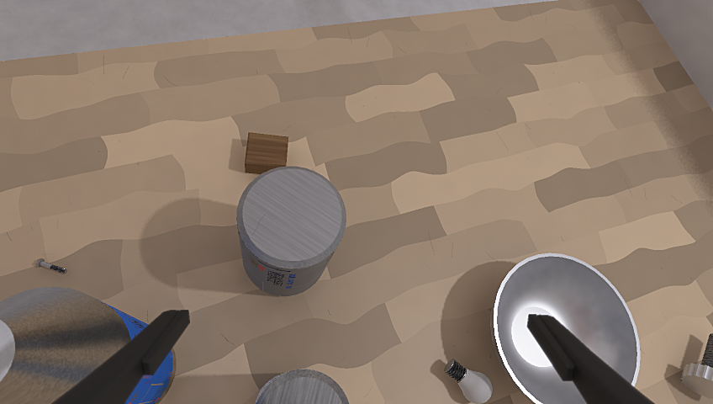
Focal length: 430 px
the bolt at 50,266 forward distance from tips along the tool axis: 21.3 cm
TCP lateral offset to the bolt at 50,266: Left: 24.6 cm
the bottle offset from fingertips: Left: 12.1 cm / down: 4.6 cm / forward: 5.3 cm
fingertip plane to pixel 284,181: 18.8 cm
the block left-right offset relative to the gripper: Left: 8.7 cm
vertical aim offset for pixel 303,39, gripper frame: Up: 10.2 cm
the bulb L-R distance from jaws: Right: 9.2 cm
